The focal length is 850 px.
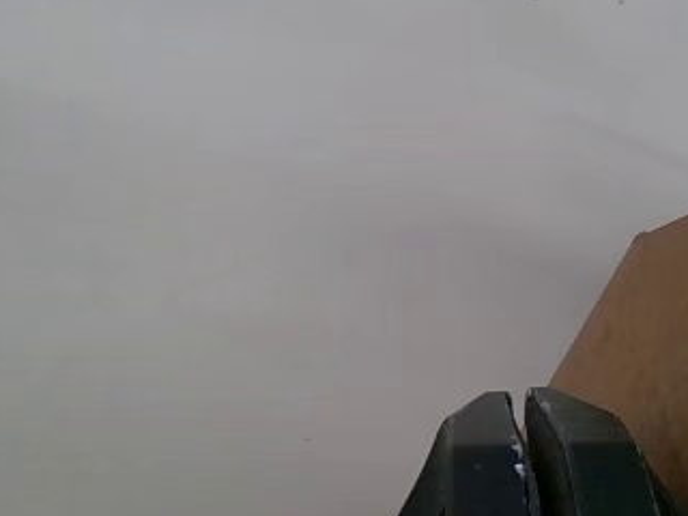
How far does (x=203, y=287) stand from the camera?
175 mm

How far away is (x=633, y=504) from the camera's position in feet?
0.22

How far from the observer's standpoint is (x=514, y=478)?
0.07m

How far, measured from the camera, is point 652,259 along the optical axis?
0.361ft

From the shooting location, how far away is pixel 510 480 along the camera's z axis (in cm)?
7.0

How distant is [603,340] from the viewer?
116 mm

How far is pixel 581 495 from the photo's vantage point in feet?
0.22

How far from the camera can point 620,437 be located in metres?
0.07

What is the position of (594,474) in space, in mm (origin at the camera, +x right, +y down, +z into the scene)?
(22, 19, 70)

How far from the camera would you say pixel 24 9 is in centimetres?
23.8
